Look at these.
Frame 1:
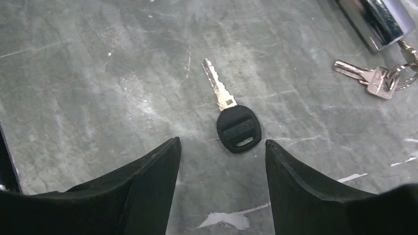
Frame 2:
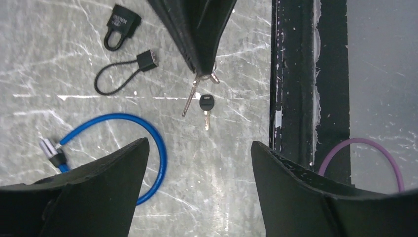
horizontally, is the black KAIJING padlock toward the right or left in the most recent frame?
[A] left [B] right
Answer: [A]
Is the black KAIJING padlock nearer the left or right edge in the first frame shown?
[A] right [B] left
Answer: [A]
